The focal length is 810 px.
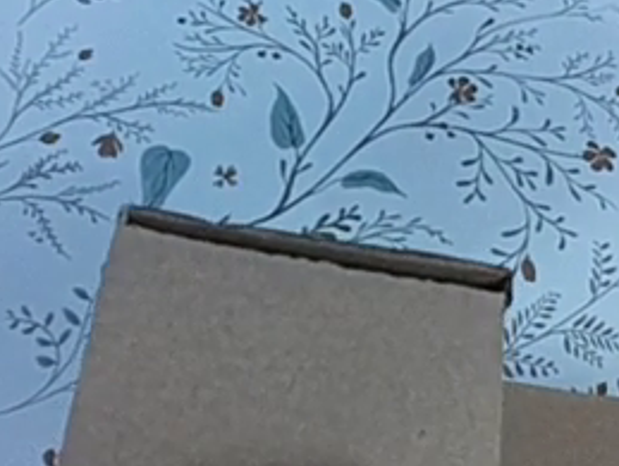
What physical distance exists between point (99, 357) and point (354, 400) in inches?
1.39

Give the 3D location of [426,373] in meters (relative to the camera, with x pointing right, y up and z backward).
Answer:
(0.016, -0.020, -0.114)

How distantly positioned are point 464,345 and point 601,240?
0.27 m

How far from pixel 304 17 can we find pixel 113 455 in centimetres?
30.3

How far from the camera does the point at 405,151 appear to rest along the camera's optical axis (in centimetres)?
35.5

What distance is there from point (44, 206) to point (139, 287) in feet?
0.69

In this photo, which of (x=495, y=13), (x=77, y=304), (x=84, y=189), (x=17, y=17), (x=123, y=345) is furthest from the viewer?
(x=495, y=13)

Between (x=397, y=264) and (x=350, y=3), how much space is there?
290mm

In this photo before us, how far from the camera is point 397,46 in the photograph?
1.248ft

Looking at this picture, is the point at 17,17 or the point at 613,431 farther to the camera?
the point at 17,17

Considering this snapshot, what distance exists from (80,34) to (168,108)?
5.5cm

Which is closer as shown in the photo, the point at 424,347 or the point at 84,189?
the point at 424,347

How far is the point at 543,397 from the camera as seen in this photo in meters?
0.26

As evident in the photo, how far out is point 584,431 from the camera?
262mm

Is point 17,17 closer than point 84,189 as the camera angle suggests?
No

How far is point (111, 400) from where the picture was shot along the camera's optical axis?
10.7 cm

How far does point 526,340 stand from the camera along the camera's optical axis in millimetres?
327

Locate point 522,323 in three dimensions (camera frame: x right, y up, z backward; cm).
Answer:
(8.8, -3.9, -33.0)

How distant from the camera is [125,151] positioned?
1.068ft

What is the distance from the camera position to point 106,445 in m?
0.10

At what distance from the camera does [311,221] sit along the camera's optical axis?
1.085 ft

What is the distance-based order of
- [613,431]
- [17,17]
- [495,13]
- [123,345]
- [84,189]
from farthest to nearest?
[495,13]
[17,17]
[84,189]
[613,431]
[123,345]

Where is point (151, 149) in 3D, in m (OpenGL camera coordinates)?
(-0.065, 0.033, -0.328)
